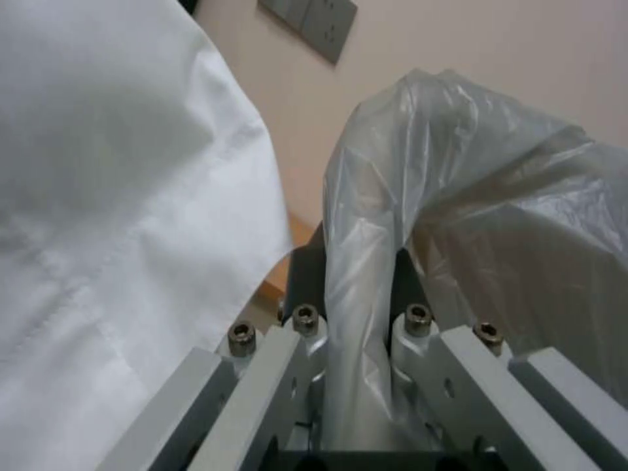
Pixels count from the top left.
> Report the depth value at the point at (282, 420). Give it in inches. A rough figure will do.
3
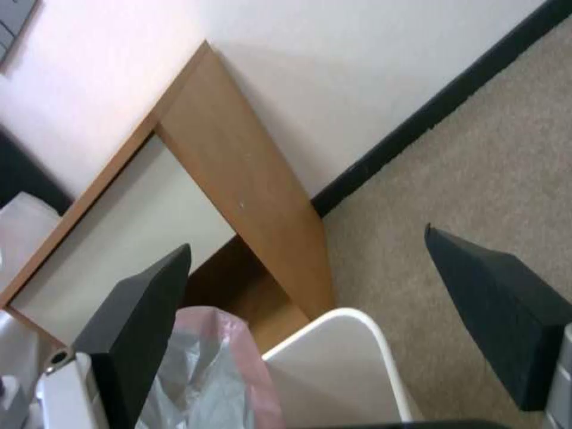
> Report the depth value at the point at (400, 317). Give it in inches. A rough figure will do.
20
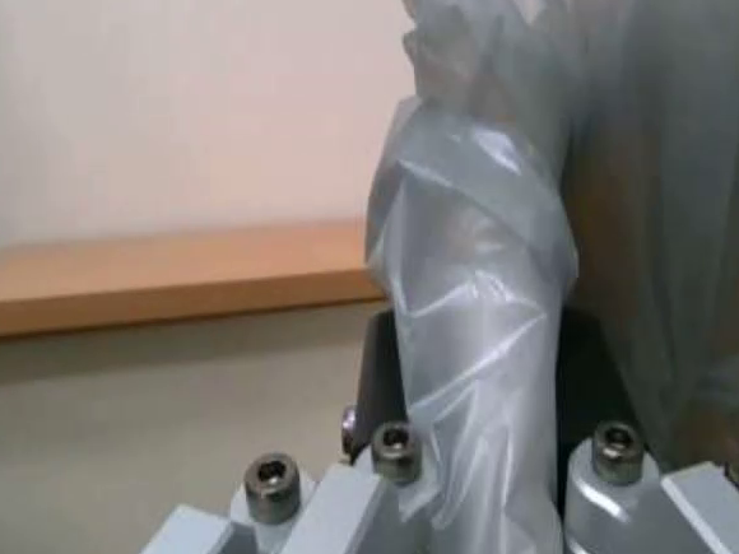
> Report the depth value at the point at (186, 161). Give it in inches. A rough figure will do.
24
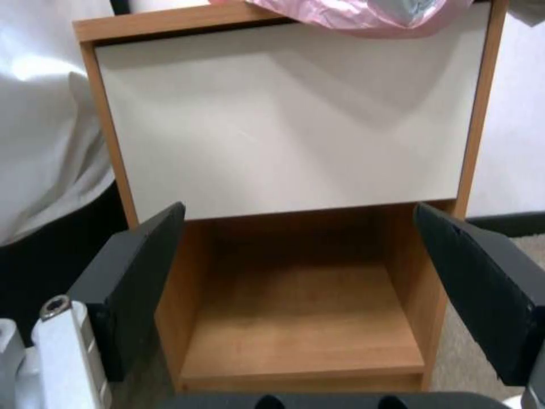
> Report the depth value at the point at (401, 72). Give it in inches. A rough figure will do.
10
